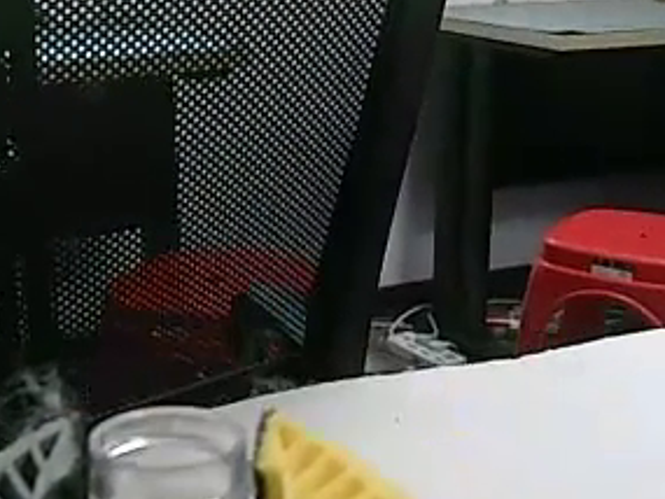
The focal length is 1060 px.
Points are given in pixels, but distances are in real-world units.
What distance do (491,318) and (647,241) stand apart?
25.44 inches

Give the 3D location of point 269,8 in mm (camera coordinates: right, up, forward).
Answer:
(-24, 95, 413)

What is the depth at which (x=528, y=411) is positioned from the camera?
36.4 centimetres

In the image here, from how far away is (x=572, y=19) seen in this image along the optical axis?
2160 millimetres

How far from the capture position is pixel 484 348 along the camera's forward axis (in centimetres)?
222.3

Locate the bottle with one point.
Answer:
[173, 493]

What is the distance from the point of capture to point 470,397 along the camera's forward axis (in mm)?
369

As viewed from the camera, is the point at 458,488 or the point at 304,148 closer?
the point at 458,488

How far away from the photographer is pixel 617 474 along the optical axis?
0.335 m

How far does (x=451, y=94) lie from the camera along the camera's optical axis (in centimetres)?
218.4

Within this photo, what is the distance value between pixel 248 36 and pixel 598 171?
200.4 cm

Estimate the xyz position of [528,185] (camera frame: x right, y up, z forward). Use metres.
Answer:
(0.401, 0.135, 2.291)

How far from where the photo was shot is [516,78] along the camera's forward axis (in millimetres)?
2175

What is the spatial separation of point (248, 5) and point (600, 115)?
1955mm

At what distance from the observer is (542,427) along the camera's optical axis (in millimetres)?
355

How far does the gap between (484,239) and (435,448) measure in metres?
1.916

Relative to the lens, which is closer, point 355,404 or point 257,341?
point 355,404
